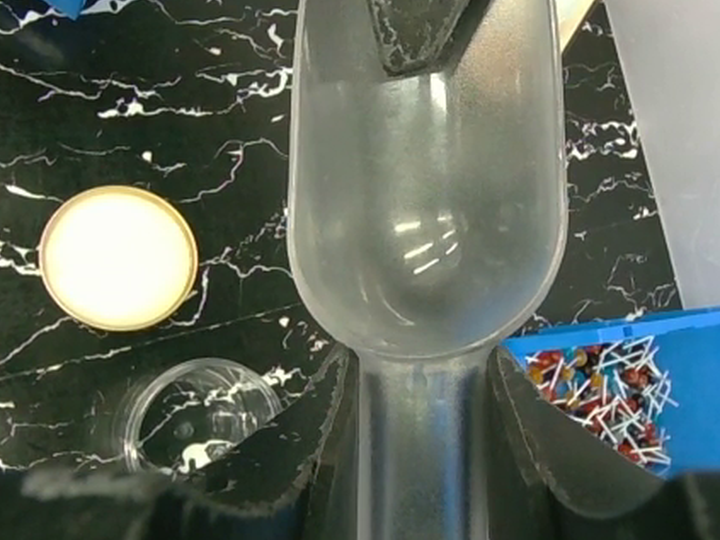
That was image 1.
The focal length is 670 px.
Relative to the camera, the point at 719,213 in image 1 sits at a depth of sixty-three centimetres.
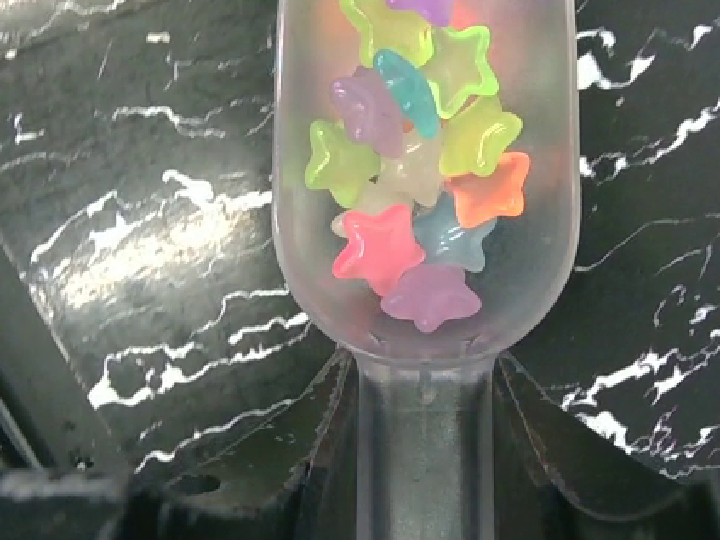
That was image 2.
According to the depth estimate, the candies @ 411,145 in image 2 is twelve centimetres from the camera.
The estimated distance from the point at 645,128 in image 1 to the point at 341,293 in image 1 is sixty-five centimetres.
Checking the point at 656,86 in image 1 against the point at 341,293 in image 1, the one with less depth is the point at 341,293 in image 1.
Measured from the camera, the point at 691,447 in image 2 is thirty-three centimetres away.
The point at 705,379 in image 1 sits fifty-eight centimetres from the camera.
